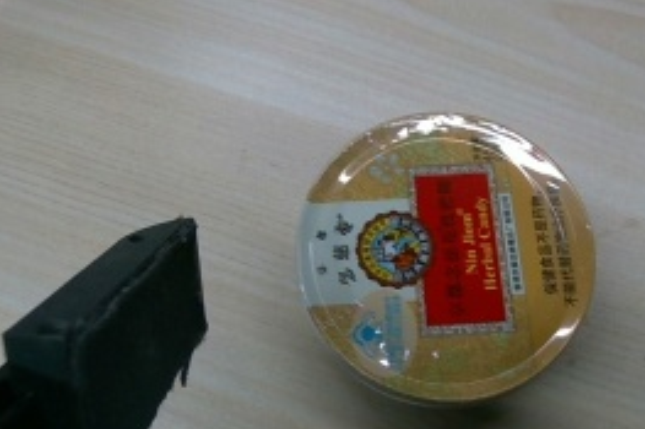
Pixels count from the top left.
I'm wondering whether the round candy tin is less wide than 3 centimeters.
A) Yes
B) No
B
